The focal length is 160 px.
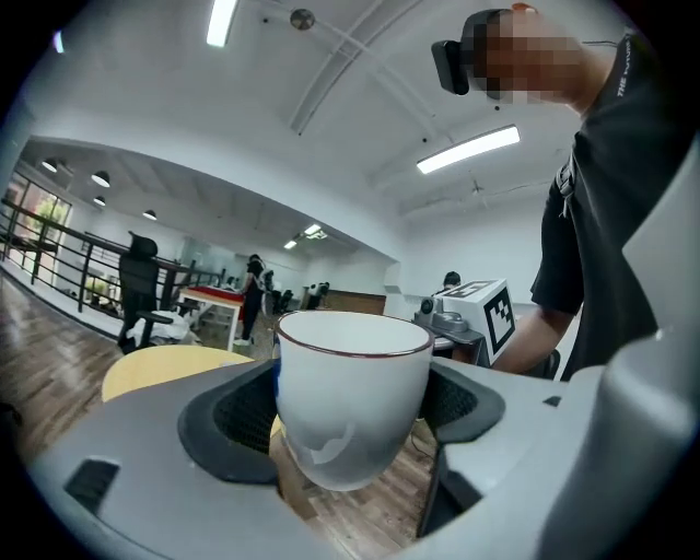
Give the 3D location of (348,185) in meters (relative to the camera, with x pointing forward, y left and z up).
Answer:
(2.695, 0.067, 1.681)

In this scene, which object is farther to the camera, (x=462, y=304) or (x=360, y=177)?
(x=360, y=177)

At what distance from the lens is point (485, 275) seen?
223.6 cm

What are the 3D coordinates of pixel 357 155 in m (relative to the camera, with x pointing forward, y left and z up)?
(2.501, -0.087, 2.184)

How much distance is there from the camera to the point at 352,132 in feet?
6.825

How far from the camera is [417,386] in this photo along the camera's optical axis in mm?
63

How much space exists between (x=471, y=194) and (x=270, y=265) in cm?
508.0

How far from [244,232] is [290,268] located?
1692mm

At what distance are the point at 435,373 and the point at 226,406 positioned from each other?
90 mm

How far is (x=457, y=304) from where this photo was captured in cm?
16.2

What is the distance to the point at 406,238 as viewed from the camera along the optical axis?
3.616 metres

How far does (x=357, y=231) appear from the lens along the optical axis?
2.804 meters

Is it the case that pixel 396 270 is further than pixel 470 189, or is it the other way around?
pixel 396 270

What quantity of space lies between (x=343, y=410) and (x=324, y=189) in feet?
9.270

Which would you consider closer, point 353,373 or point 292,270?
point 353,373

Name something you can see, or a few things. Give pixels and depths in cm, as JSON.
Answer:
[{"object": "cup", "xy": [350, 394], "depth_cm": 5.5}]

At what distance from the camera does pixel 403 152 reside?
89.03 inches

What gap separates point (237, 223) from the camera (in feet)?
12.738
